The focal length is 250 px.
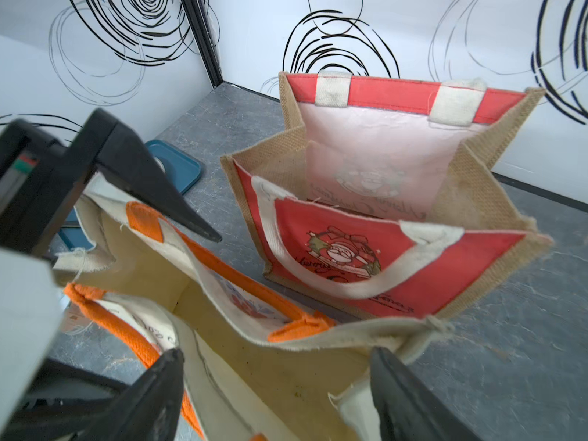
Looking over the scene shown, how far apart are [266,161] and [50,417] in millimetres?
225

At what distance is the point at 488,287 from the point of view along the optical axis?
216 mm

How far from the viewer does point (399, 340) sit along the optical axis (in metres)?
0.152

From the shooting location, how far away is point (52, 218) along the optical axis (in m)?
0.089

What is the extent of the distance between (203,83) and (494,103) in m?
0.791

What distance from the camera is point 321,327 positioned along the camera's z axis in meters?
0.150

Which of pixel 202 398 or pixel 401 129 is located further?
pixel 401 129

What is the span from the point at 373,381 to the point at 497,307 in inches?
14.62

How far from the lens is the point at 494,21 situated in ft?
1.224

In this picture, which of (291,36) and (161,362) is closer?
(161,362)

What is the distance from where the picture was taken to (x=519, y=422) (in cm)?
30.2

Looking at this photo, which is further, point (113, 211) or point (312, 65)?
point (312, 65)

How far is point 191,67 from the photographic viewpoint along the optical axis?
73.1 centimetres

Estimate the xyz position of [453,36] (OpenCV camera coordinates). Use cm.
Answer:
(25.3, -27.3, 41.0)

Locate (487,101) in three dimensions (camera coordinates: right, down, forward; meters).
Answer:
(0.180, -0.104, 0.244)

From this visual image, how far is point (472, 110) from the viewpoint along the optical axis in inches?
9.95

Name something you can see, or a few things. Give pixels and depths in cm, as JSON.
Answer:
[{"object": "red jute bag", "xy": [390, 268], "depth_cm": 22.7}]

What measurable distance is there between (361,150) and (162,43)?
65.4 centimetres
